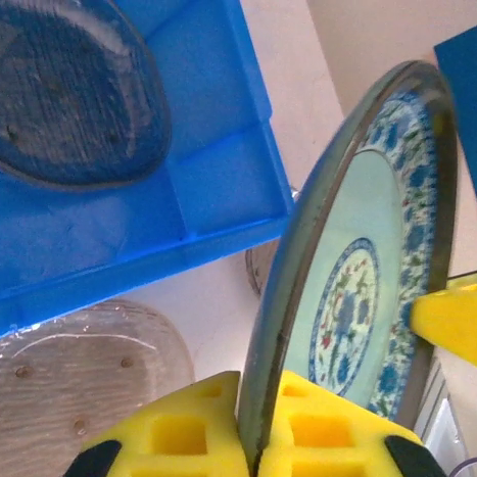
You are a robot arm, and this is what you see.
- How much should the end effector move right or left, up or down, and forward or back to get to the teal-patterned plate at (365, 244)?
- Right: 38 mm; up: 13 mm; forward: 54 mm
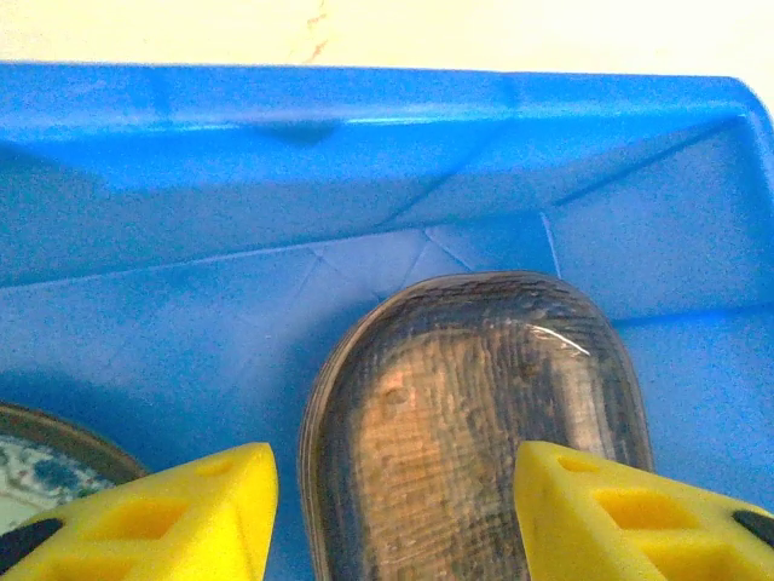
- How much should the end effector move right or left, up or down, and forward or back to get to the blue plastic bin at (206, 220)?
- Left: 50 mm; up: 34 mm; forward: 52 mm
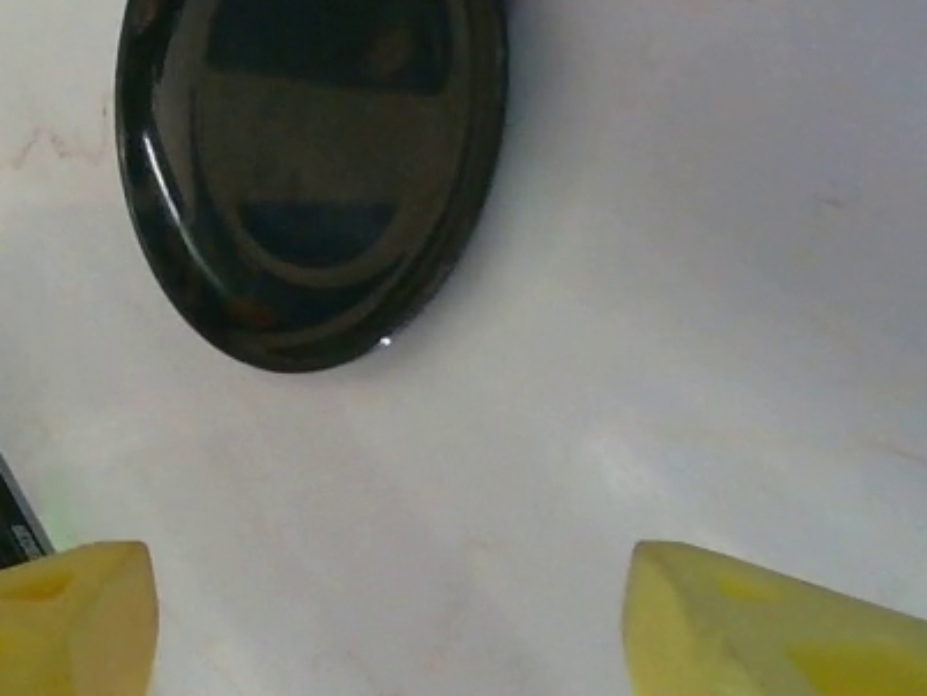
- How much should the end effector move right or left, up or down, and forward or back to get to the black plate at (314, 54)?
- Left: 20 mm; up: 14 mm; forward: 170 mm
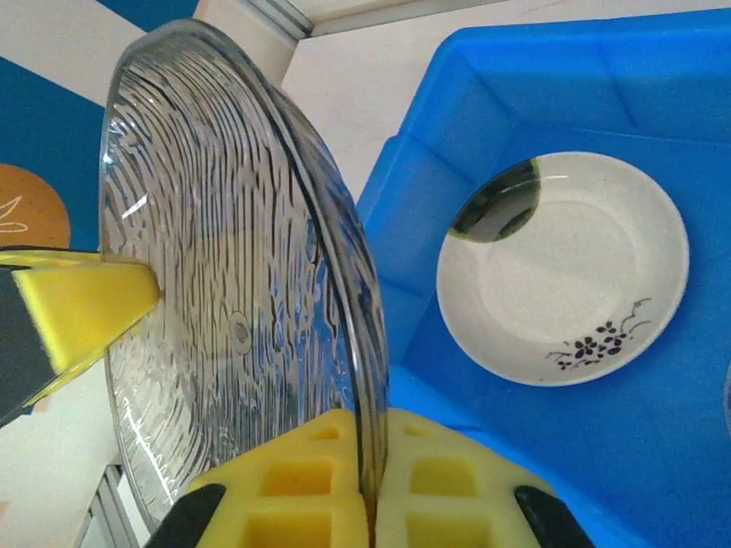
- How much should the end effector move right or left, up or down, and forward or back to get to the bright blue plastic bin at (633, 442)?
- Right: 144 mm; down: 117 mm; forward: 107 mm
